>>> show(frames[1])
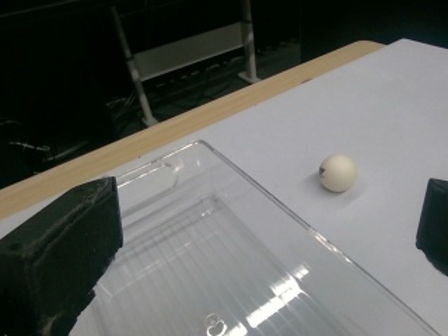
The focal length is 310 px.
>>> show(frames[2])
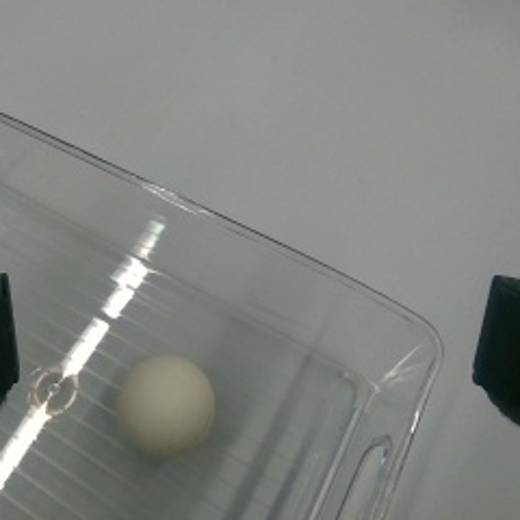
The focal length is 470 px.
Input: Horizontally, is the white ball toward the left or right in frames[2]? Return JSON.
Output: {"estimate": "left"}
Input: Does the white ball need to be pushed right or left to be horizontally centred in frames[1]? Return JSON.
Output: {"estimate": "left"}
